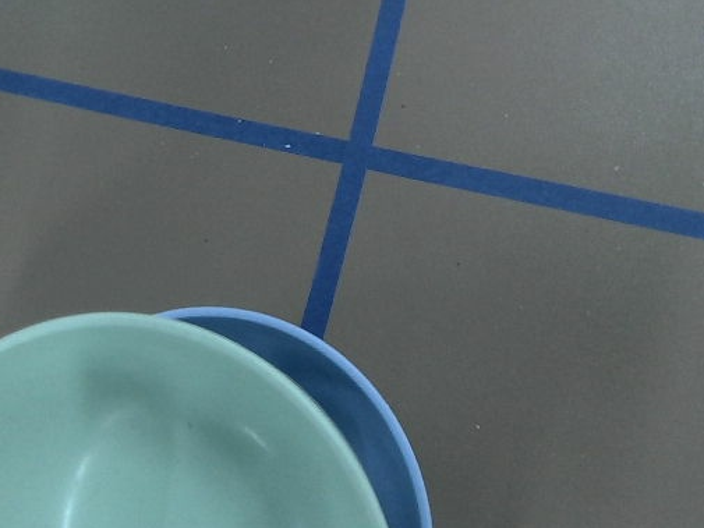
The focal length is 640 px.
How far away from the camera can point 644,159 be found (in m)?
0.248

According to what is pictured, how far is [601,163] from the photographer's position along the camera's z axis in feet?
0.819

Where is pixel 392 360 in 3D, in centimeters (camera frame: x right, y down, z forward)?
(1.5, 3.7, 24.8)

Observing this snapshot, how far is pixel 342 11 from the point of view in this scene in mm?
267

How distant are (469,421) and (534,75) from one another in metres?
0.138

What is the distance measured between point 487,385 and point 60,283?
176mm

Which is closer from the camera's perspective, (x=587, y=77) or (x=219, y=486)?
(x=219, y=486)

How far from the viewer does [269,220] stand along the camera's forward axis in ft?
0.848

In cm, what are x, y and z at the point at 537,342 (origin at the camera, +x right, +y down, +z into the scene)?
(6.9, 2.9, 24.4)

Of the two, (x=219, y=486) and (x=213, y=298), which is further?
(x=213, y=298)

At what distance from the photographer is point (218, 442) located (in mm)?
205

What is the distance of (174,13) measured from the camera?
27.4 centimetres

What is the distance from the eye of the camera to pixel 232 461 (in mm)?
206

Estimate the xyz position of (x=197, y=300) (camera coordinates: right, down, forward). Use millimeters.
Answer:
(-62, 15, 257)

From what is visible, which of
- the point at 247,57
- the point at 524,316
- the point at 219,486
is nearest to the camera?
the point at 219,486

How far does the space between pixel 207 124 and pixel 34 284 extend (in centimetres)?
9.8

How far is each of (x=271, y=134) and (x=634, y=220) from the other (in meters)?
0.146

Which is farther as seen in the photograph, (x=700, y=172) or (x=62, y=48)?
(x=62, y=48)

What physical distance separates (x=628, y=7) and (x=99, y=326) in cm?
23.0

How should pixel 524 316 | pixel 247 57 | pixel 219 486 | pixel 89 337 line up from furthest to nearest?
1. pixel 247 57
2. pixel 524 316
3. pixel 219 486
4. pixel 89 337

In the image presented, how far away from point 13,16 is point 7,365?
0.592ft

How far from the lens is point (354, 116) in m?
0.261

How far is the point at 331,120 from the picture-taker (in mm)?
261
